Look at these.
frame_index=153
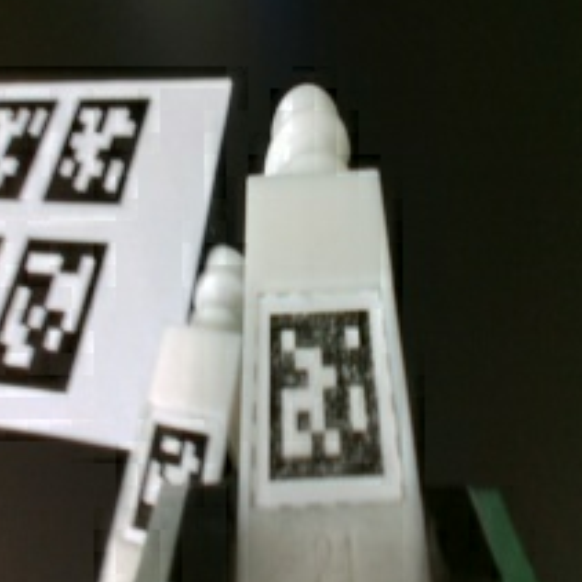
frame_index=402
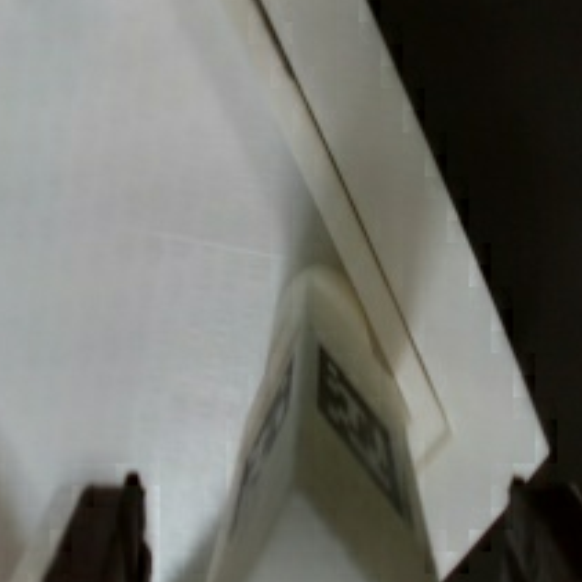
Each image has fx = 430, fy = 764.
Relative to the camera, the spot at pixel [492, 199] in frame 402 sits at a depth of 0.137 m.
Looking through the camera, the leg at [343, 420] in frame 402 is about 0.083 m away.
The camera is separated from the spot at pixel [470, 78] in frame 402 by 0.132 m.
